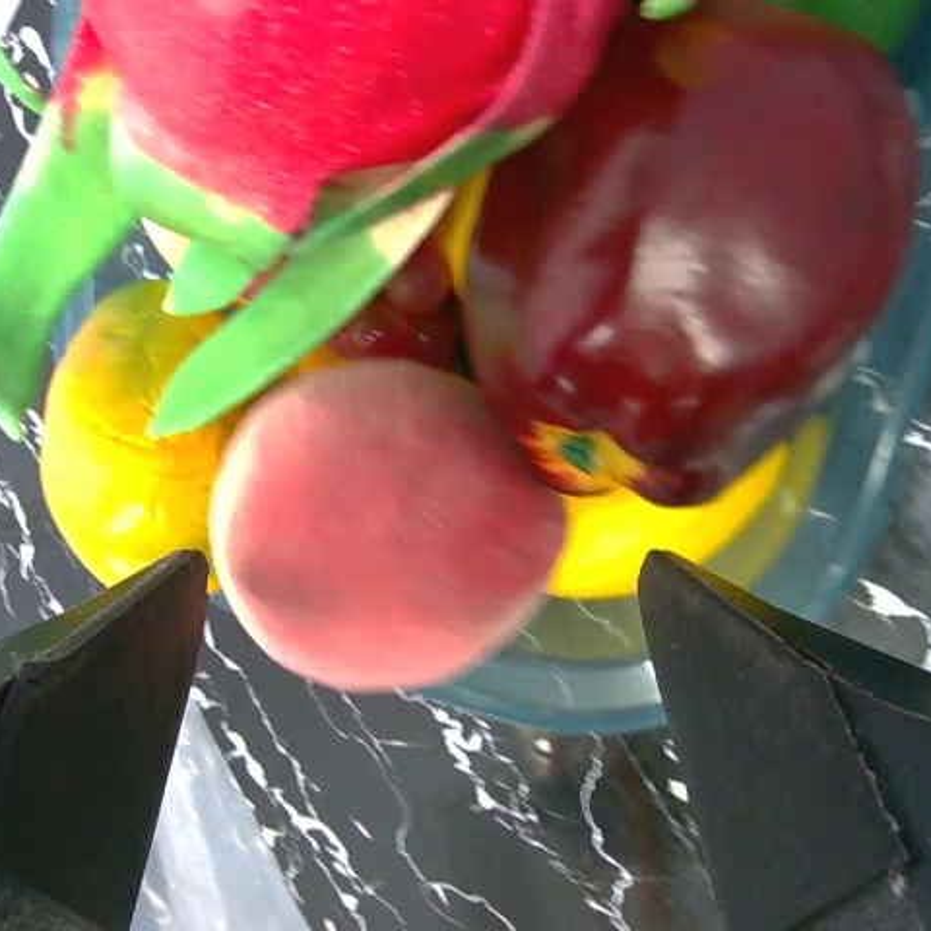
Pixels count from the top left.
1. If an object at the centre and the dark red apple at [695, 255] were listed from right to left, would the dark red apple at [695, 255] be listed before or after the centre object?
Before
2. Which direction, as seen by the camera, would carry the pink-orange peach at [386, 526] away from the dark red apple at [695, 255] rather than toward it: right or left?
Left
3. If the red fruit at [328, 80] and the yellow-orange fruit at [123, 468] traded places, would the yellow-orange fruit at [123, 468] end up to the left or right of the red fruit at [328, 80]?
Right
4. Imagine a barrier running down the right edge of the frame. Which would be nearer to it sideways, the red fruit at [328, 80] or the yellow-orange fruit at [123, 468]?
The red fruit
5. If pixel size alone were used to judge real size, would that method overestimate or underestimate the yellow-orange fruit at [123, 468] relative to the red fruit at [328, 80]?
Underestimate
